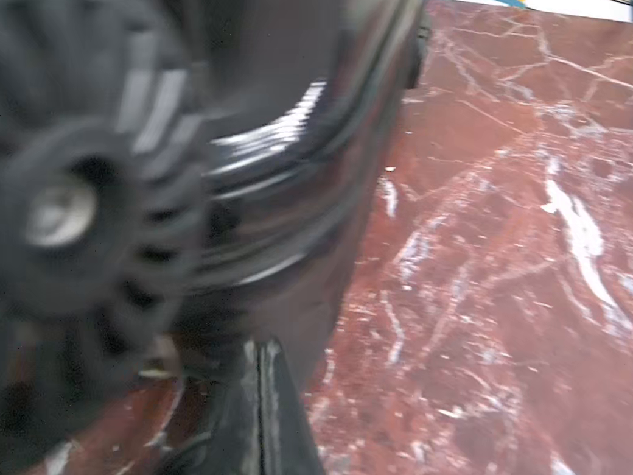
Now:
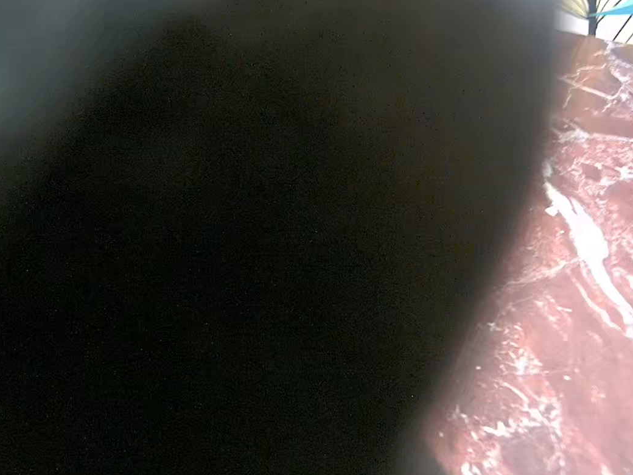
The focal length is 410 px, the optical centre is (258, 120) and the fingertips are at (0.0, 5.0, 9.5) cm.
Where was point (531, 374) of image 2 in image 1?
[496, 364]
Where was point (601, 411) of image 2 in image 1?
[563, 401]
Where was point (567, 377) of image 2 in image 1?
[533, 369]
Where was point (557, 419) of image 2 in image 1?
[515, 407]
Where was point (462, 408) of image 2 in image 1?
[423, 392]
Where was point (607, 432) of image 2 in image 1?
[564, 421]
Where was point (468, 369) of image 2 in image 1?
[434, 358]
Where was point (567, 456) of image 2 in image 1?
[519, 440]
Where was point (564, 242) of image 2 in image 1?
[557, 240]
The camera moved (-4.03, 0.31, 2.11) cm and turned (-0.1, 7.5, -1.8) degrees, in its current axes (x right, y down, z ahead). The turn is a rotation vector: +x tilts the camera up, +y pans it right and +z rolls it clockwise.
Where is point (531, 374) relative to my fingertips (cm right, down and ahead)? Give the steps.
In image 1: (496, 364)
Lens distortion: small
Corrected for the turn = (496, 364) rotated by (0.1, -7.5, 1.8) degrees = (422, 354)
Shift in x = 422 − 531 = -109 px
Pixels from centre = 422 − 258 = 164 px
Depth = (focal length × move right − pixels from centre × move ahead) / shift = (410 × (-4.03) − 164 × 2.11) / (-109) = (-1652.3 − 346.04) / (-109) = -1998.34 / (-109) = 18.3 cm
Right of the camera ≈ 12.2 cm
Down from the camera ≈ 10.6 cm
Offset = (right, down, depth) − fingertips = (12.2, 10.6, 18.3) − (0.0, 5.0, 9.5) = (12.2, 5.6, 8.8) cm
Would the fingertips close on that exact spot? no
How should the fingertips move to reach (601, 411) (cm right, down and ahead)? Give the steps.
In image 1: (563, 401)
Lens distortion: small
Corrected for the turn = (563, 401) rotated by (0.1, -7.5, 1.8) degrees = (478, 385)
Shift in x = 478 − 601 = -123 px
Pixels from centre = 478 − 258 = 220 px
Depth = (focal length × move right − pixels from centre × move ahead) / shift = (410 × (-4.03) − 220 × 2.11) / (-123) = (-1652.3 − 464.2) / (-123) = -2116.5 / (-123) = 17.2 cm
Right of the camera ≈ 14.5 cm
Down from the camera ≈ 11.5 cm
Offset = (right, down, depth) − fingertips = (14.5, 11.5, 17.2) − (0.0, 5.0, 9.5) = (14.5, 6.5, 7.7) cm
Would the fingertips close on that exact spot? no
